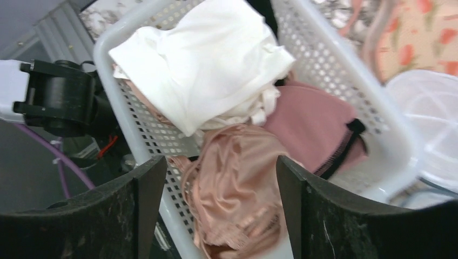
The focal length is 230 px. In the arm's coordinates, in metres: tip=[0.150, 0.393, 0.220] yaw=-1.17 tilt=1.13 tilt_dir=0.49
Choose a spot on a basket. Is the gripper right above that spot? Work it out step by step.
Basket: pixel (345, 75)
Where the gripper would land: (242, 172)
Offset right in the picture ≈ 0.117 m
Offset up in the picture ≈ 0.100 m
Picture right, in the arm's axes = (cos(yaw), sin(yaw)) = (cos(-1.17), sin(-1.17)) = (0.390, -0.921)
Picture up, in the arm's axes = (-sin(yaw), cos(yaw)) = (0.921, 0.390)
Move = offset right · picture right + offset up · picture up = 0.117 · (0.390, -0.921) + 0.100 · (0.921, 0.390) = (0.138, -0.069) m
New position = tip + move = (0.150, 0.393) + (0.138, -0.069) = (0.288, 0.324) m
Distance to move = √(0.138² + (-0.069)²) = 0.154 m
Lined up (within 0.02 m)? 0.154 ≥ 0.02, so no
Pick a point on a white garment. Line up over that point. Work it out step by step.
White garment: pixel (210, 60)
Where the gripper would land: (242, 172)
Offset right in the picture ≈ -0.035 m
Offset up in the picture ≈ 0.138 m
Picture right, in the arm's axes = (cos(yaw), sin(yaw)) = (cos(-1.17), sin(-1.17)) = (0.390, -0.921)
Picture up, in the arm's axes = (-sin(yaw), cos(yaw)) = (0.921, 0.390)
Move = offset right · picture right + offset up · picture up = -0.035 · (0.390, -0.921) + 0.138 · (0.921, 0.390) = (0.113, 0.086) m
New position = tip + move = (0.150, 0.393) + (0.113, 0.086) = (0.263, 0.479) m
Distance to move = √(0.113² + 0.086²) = 0.142 m
Lined up already (within 0.02 m)? 0.142 ≥ 0.02, so no
